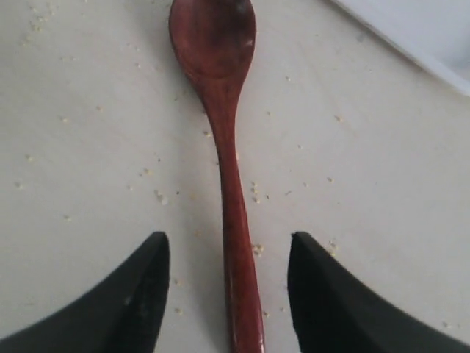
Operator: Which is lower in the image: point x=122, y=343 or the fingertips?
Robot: Point x=122, y=343
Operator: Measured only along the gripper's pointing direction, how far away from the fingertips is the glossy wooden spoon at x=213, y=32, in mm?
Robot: 78 millimeters
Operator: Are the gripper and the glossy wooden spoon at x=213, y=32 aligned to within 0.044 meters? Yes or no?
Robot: No
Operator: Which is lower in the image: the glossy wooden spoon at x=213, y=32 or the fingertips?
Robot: The fingertips
